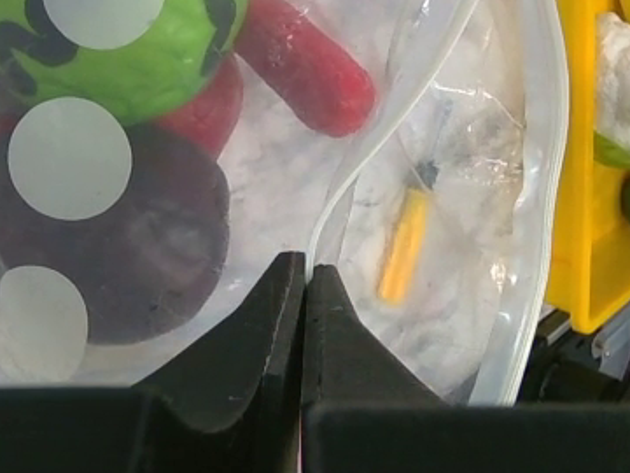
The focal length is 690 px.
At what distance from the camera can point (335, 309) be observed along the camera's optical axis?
11.1 centimetres

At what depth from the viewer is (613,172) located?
0.67 metres

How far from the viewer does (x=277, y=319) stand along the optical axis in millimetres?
106

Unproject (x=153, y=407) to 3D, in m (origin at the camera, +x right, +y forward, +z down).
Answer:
(-0.009, 0.038, 0.009)

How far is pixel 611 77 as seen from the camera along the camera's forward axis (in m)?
0.50

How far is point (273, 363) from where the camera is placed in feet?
0.29

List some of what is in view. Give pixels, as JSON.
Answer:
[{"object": "zipper", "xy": [550, 63]}]

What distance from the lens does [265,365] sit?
3.51 inches

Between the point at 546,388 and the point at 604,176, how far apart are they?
210 mm

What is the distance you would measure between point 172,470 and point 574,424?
0.96 inches

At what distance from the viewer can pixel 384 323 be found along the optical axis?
0.48 meters

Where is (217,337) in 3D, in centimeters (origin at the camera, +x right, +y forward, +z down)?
(-1.4, 9.9, 1.4)

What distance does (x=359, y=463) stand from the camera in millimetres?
33

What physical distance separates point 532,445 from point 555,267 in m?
0.58
